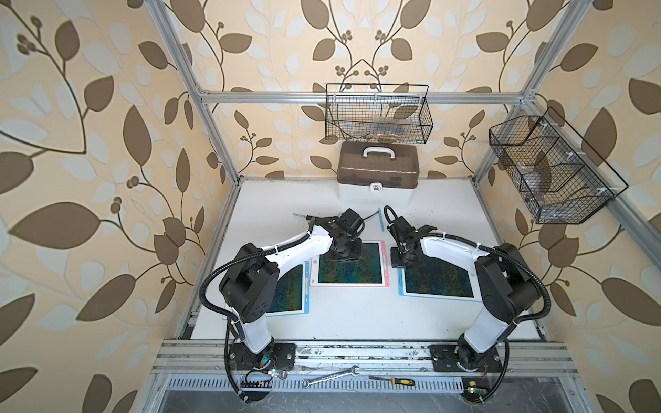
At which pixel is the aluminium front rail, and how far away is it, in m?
(521, 357), 0.774 m
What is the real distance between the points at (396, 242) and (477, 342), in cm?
31.3
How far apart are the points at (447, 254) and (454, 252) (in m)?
0.028
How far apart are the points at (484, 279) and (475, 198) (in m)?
0.776
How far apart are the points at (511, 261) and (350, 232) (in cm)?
38.4
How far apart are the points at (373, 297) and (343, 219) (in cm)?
35.2
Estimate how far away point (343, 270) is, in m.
0.934
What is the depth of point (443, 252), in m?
0.604
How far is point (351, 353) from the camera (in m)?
0.771
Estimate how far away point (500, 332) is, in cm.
56.0
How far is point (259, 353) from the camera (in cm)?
63.6
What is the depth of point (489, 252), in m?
0.513
